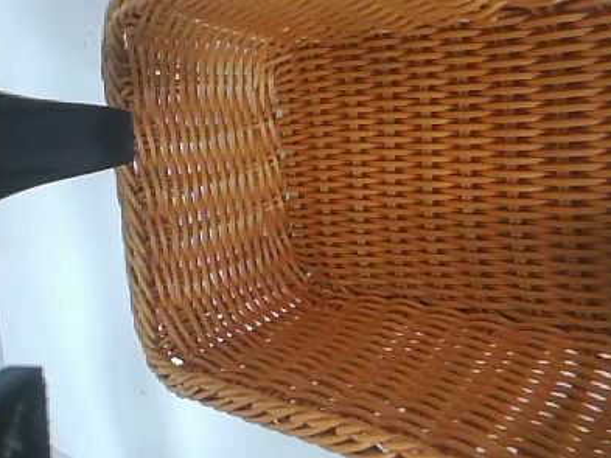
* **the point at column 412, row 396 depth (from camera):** 28.3 cm
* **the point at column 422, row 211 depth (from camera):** 34.2 cm
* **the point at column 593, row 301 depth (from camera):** 28.7 cm
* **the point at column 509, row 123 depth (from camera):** 30.1 cm
